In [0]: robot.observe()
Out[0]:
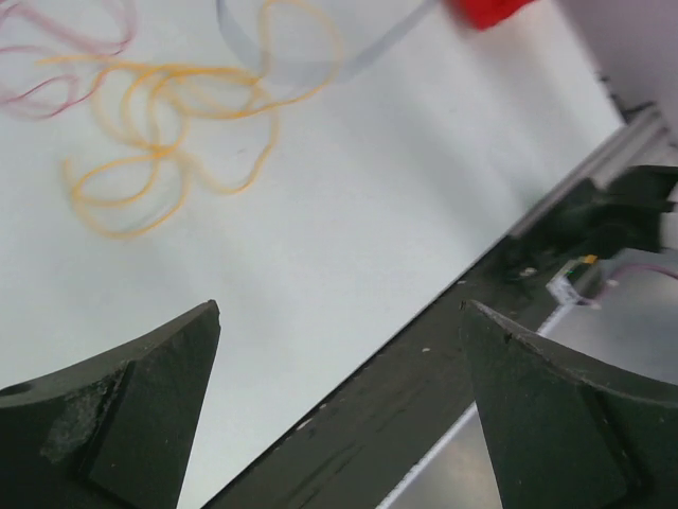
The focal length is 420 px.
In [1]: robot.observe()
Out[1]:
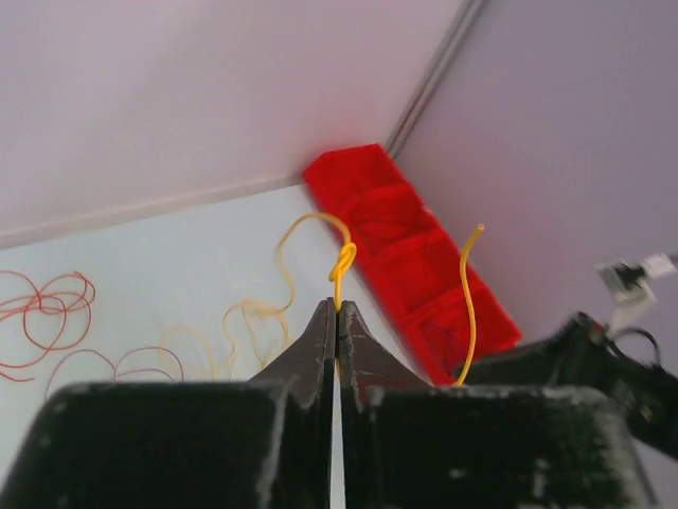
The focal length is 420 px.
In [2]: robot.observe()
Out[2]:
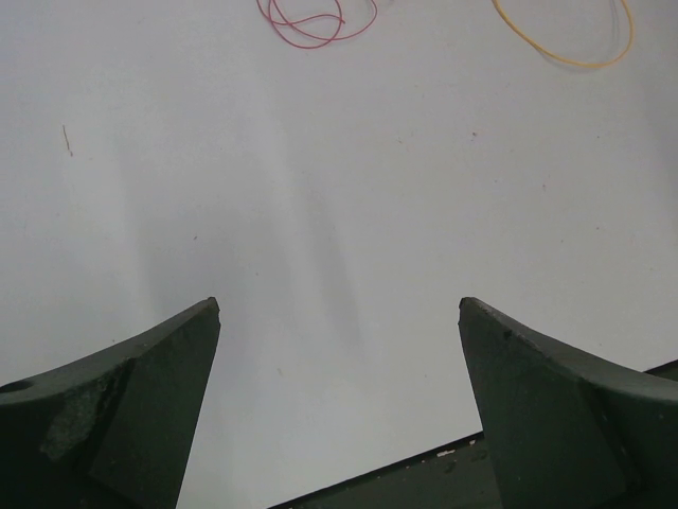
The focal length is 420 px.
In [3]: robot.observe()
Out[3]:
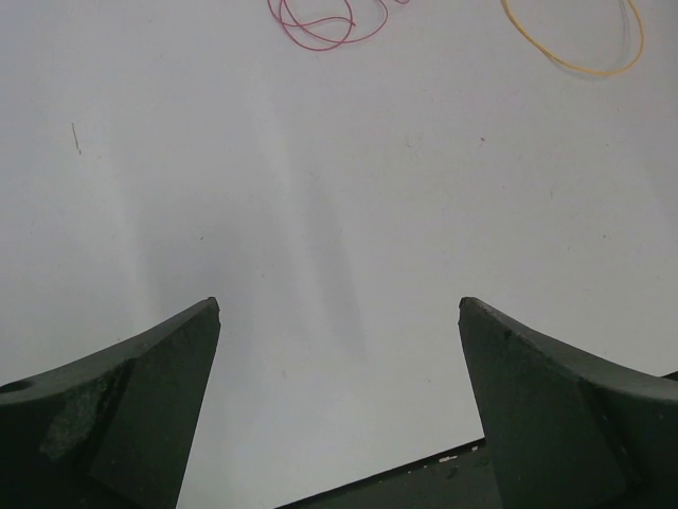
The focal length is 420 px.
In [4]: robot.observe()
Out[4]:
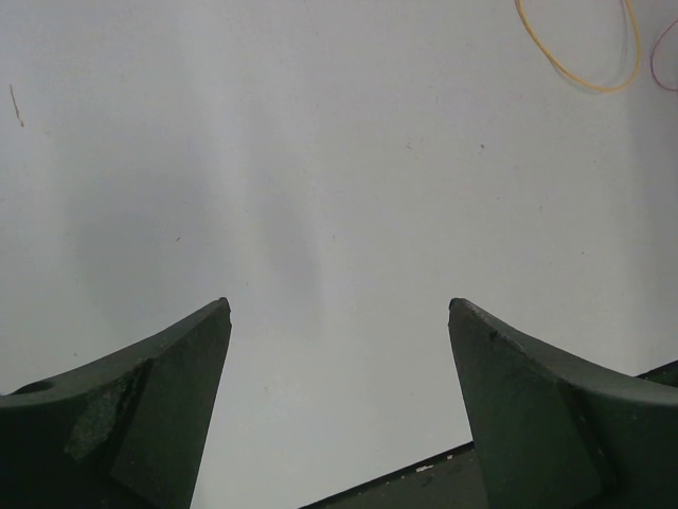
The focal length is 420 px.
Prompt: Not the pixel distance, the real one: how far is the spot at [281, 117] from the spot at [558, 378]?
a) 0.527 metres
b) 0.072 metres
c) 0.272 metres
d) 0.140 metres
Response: c)

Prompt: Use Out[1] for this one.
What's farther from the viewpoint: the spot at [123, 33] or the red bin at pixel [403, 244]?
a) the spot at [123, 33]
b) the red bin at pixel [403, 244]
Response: b)

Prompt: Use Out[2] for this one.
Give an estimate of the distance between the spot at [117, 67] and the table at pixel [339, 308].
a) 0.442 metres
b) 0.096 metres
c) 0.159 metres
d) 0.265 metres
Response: d)

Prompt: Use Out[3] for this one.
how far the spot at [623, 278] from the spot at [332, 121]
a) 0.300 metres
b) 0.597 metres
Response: a)

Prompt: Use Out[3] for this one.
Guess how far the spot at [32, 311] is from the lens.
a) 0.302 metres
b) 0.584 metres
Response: a)

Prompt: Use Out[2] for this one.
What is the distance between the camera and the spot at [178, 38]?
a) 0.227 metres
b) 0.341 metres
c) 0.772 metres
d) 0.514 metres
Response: b)

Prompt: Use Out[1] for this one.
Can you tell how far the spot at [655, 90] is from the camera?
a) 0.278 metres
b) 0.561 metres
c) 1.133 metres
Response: b)

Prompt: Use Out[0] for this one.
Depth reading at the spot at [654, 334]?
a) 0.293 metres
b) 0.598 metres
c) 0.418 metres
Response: b)

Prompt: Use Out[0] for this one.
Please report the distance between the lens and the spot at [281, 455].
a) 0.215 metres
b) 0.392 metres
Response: b)

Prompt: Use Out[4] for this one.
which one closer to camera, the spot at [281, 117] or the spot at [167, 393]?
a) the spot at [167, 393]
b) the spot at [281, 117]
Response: a)

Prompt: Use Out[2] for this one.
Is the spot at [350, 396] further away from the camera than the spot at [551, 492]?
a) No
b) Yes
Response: b)

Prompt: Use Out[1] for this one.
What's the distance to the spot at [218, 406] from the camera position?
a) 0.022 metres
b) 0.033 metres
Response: b)

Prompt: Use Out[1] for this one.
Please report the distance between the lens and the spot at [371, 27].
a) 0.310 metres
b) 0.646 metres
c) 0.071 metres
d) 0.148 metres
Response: b)

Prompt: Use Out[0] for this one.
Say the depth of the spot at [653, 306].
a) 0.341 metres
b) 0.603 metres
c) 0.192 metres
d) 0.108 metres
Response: b)

